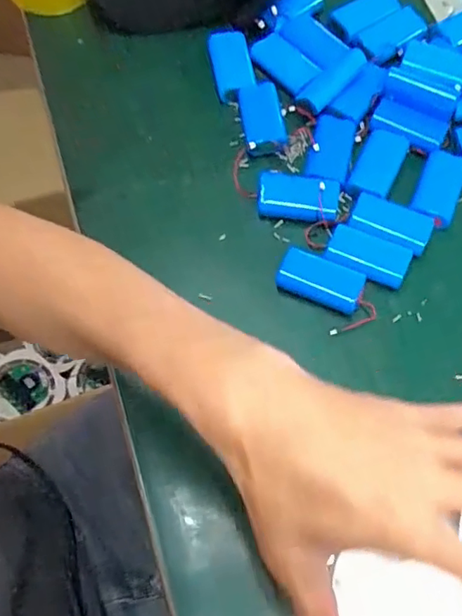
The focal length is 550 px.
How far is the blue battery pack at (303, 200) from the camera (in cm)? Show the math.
Edges: (257, 193), (339, 202)
True size: about 7.1 cm
Size in the image = sqrt((339 - 257)^2 + (202 - 193)^2) = 82 px
Distance from the camera = focal length * true size / size in the image = 550 * 7.1 / 82 = 47.6 cm
